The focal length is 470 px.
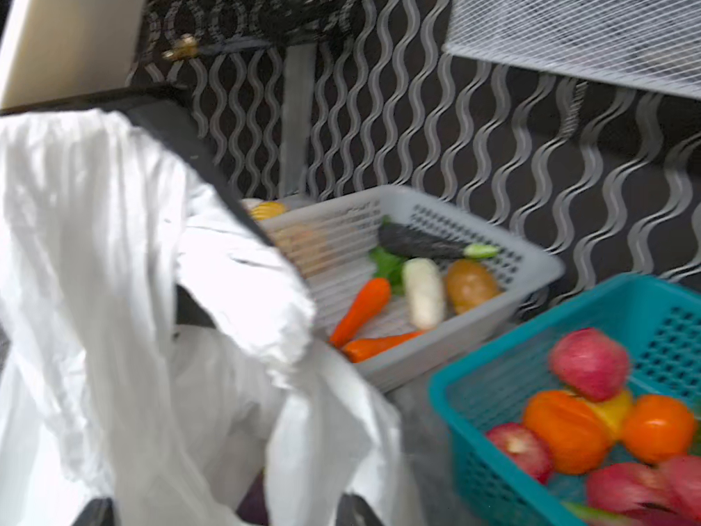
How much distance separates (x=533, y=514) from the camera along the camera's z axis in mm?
373

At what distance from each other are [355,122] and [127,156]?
0.772m

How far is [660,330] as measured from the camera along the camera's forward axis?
1.981ft

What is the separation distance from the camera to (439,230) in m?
0.708

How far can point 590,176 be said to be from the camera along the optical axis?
0.636 metres

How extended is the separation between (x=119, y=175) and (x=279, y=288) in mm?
52

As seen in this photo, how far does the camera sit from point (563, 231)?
2.198 feet

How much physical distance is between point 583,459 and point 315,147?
661 mm

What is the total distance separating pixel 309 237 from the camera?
0.656 meters

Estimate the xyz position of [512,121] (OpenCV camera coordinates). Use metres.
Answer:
(0.195, -0.172, 0.679)

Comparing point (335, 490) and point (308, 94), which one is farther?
point (308, 94)

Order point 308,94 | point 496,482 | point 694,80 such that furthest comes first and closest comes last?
point 308,94 → point 694,80 → point 496,482

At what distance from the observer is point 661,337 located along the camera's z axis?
609mm

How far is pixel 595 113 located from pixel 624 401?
29.5 cm

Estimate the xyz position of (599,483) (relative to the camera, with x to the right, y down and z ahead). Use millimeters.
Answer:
(191, 168, 450)

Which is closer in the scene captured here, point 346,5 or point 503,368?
point 503,368

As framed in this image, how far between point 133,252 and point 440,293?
53.4cm

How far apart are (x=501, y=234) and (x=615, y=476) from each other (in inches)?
11.21

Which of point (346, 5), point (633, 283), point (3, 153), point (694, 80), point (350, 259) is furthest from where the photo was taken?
point (346, 5)

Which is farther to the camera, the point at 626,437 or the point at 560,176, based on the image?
the point at 560,176

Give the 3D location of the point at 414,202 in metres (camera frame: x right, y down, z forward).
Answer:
(0.083, -0.083, 0.732)

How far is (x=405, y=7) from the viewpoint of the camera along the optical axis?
2.420 feet

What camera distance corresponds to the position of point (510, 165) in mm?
697
